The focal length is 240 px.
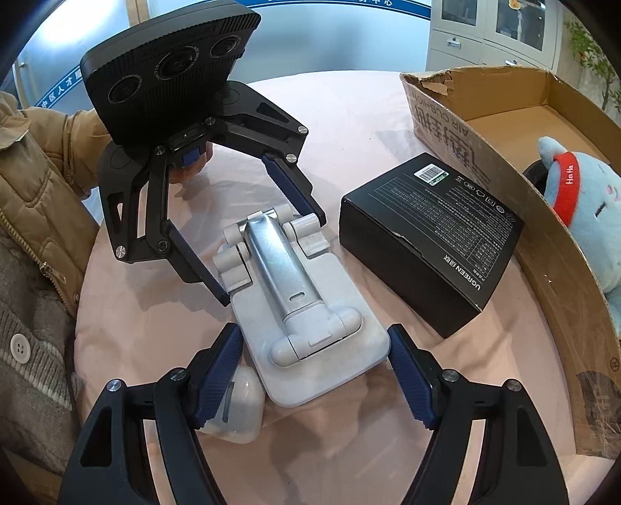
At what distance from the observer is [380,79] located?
44.2 centimetres

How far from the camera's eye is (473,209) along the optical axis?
12.3 centimetres

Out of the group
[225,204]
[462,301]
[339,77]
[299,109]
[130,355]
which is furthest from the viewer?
[339,77]

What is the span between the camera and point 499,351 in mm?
113

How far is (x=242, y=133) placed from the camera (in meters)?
0.131

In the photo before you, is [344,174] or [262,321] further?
[344,174]

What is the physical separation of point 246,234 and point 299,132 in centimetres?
7.9

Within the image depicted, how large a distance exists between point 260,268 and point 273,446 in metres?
0.096

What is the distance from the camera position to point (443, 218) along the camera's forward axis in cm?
11.9

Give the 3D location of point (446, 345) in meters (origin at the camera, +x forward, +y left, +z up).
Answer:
(0.122, -0.081, -0.050)

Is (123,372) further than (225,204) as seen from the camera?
No

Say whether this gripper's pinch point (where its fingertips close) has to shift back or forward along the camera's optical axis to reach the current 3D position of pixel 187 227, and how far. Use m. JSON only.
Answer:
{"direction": "forward", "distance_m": 0.057}

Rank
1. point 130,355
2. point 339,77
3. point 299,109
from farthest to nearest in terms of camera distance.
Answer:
point 339,77 > point 299,109 > point 130,355

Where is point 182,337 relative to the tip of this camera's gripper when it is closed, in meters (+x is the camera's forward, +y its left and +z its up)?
(0.003, 0.085, -0.012)

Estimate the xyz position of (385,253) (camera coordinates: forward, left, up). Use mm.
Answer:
(129, -41, 4)

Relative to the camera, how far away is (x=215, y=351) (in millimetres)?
86

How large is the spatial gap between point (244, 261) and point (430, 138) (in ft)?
0.778

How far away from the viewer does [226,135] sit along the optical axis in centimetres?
12.9

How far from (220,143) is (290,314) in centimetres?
11.7

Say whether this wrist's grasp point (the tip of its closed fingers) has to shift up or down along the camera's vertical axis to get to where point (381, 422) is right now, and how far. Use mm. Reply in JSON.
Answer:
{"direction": "down", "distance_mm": 48}

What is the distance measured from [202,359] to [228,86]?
0.163 metres

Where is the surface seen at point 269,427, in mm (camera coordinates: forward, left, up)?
(103, 23, -88)

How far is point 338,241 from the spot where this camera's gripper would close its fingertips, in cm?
6.8

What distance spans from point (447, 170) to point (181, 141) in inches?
7.15

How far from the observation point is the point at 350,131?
265mm

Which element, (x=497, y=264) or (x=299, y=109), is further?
(x=299, y=109)

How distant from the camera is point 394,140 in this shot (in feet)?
0.823
